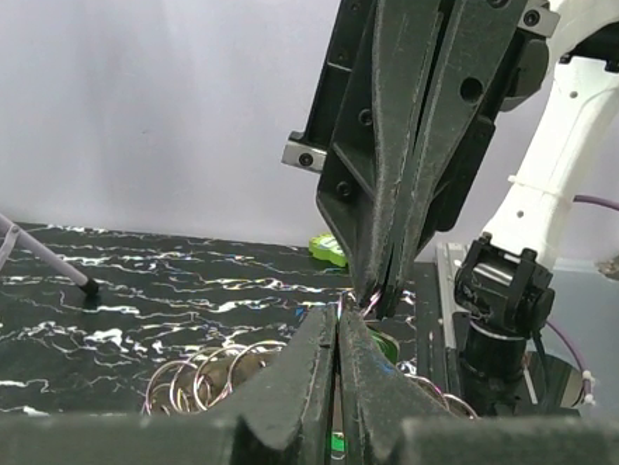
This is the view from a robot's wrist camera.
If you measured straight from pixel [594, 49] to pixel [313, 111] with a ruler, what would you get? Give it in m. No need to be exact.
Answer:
0.37 meters.
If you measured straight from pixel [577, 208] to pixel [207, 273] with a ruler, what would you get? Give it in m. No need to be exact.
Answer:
0.54 meters.
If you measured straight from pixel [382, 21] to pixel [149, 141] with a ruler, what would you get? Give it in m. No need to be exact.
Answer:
0.70 meters.
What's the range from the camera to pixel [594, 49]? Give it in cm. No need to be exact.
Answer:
47 centimeters.
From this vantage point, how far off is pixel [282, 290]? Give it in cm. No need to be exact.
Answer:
72 centimeters.
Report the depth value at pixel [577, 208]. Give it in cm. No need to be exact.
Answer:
78 centimeters.
